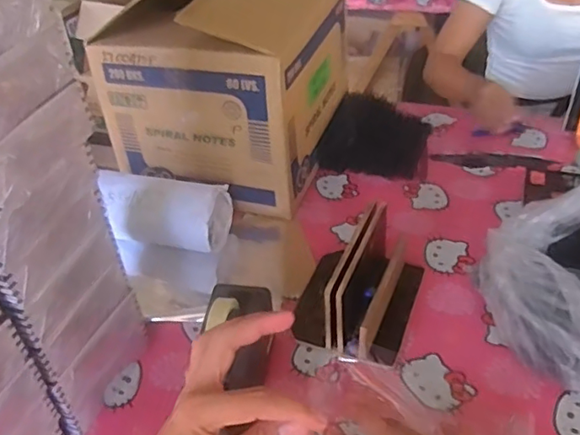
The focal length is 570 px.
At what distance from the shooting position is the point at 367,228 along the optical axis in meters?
0.79

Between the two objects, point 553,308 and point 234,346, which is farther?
point 553,308

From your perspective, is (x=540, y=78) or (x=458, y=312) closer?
(x=458, y=312)

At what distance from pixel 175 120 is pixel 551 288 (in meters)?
0.63

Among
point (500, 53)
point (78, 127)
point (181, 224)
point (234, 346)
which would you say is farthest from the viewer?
point (500, 53)

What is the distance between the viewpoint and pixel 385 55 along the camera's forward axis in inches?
99.76

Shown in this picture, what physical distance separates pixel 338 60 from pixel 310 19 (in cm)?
21.6

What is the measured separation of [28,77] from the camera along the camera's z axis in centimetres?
49.7

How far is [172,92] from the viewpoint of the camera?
0.94 metres

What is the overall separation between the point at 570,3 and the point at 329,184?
0.68 metres

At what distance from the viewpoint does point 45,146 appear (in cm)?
51.9

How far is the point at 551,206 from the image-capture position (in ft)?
2.57

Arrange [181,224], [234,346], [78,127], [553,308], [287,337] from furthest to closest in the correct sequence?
[181,224]
[287,337]
[553,308]
[78,127]
[234,346]

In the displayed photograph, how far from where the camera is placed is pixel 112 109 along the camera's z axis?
993 millimetres

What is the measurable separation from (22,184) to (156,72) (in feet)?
1.57

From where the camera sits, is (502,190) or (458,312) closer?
(458,312)

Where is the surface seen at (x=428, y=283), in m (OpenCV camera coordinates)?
(0.207, 0.099, 0.857)

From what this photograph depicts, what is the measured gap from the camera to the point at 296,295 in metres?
0.87

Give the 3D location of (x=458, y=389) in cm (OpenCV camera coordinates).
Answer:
(21.0, 21.4, 71.4)

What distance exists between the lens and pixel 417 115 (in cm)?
127.8

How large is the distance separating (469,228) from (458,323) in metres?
0.22

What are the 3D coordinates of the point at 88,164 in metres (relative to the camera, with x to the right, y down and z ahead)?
(-0.214, -0.056, 0.597)

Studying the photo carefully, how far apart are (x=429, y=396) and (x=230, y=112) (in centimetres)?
51.4
